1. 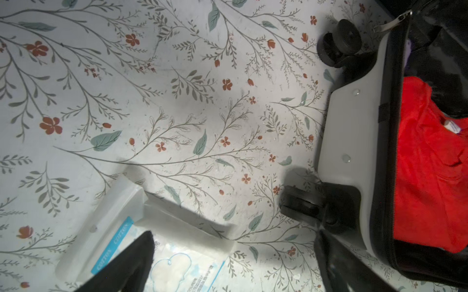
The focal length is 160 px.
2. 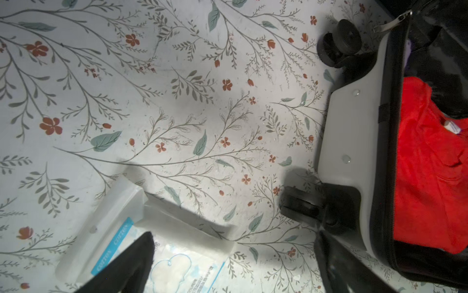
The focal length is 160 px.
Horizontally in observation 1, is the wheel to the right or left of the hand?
right

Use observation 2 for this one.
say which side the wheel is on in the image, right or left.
right

